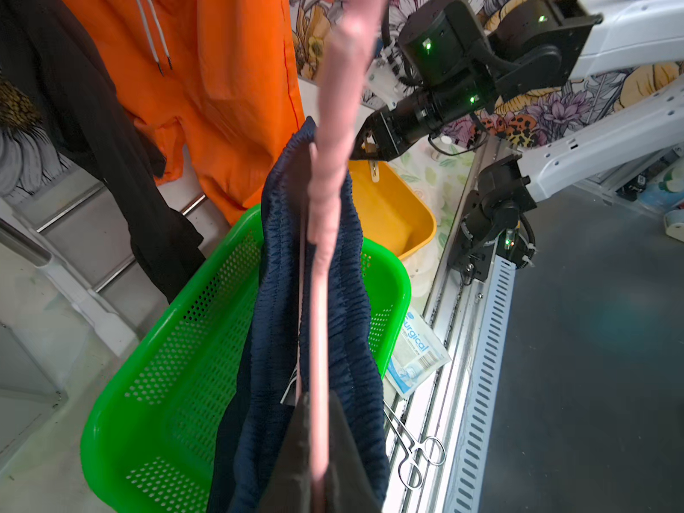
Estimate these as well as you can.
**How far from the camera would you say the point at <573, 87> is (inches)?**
24.4 inches

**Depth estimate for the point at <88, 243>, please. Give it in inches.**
17.9 inches

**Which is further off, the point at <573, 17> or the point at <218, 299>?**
the point at <218, 299>

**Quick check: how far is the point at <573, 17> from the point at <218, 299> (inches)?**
19.7 inches

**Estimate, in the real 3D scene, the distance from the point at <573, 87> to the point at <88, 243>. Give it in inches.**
38.1 inches

